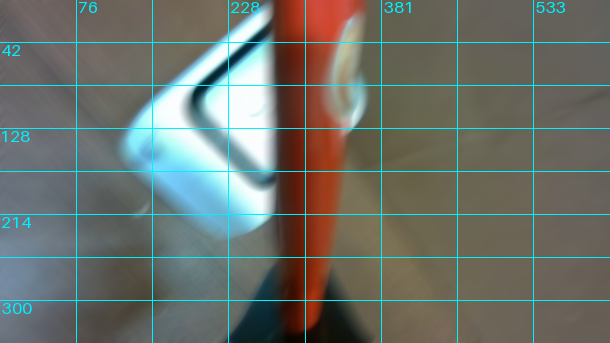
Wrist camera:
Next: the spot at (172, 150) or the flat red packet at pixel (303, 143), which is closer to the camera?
The flat red packet at pixel (303, 143)
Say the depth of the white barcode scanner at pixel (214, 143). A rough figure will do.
Around 16cm
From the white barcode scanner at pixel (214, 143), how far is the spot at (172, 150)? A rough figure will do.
Around 2cm
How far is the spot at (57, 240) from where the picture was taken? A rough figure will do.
Around 16cm
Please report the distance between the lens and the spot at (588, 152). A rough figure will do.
Around 18cm
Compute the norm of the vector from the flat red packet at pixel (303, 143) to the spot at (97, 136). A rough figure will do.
Around 18cm
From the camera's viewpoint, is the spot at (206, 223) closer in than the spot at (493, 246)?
Yep
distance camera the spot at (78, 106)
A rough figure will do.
Around 18cm
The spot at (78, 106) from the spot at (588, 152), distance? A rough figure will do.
Around 30cm
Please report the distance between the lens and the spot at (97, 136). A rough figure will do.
Around 18cm
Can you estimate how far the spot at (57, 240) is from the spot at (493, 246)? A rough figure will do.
Around 31cm
